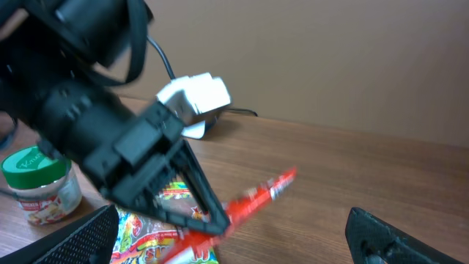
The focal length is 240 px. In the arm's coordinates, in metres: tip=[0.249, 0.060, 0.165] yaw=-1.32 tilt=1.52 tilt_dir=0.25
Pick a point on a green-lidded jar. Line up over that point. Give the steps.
Green-lidded jar: at (39, 177)
Spot straight below the gripper: below the picture
Gap right in the picture: about -0.218 m
Gap up in the picture: about 0.147 m
Picture right, in the arm's axes = (cos(yaw), sin(yaw)) = (cos(-1.32), sin(-1.32)) = (0.248, -0.969)
Picture up, in the arm's axes = (-sin(yaw), cos(yaw)) = (0.969, 0.248)
Move = gap right * picture right + gap up * picture up = -0.218 * (0.248, -0.969) + 0.147 * (0.969, 0.248) = (0.088, 0.248) m
New position = tip + move = (0.249, 0.060) + (0.088, 0.248) = (0.337, 0.308) m
Distance to move = sqrt(0.088^2 + 0.248^2) = 0.263 m
Lined up to begin with (within 0.02 m)? 0.263 >= 0.02, so no
